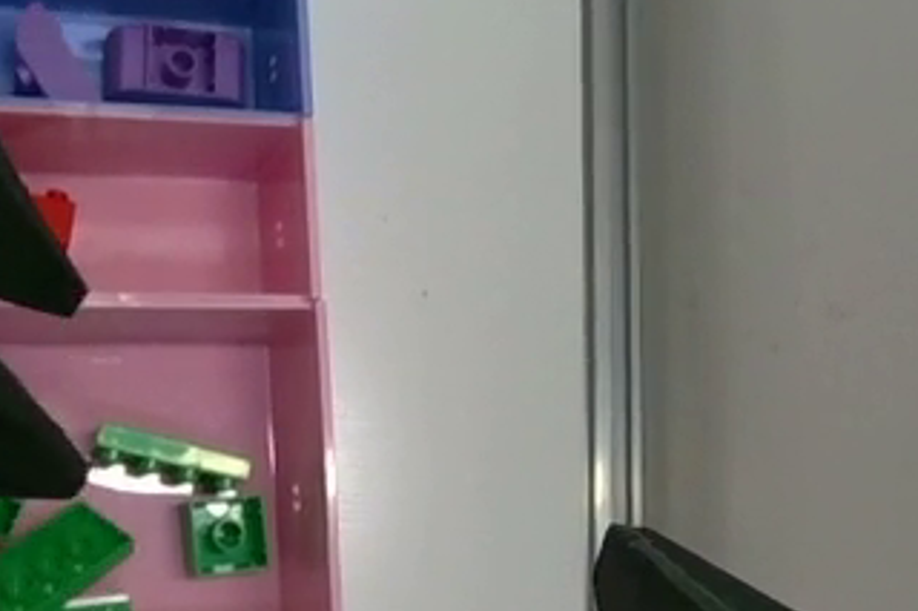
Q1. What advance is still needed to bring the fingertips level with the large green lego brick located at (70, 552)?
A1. 15.9 cm

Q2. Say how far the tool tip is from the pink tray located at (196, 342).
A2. 35.1 cm

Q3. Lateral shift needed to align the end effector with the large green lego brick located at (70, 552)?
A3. left 9.1 cm

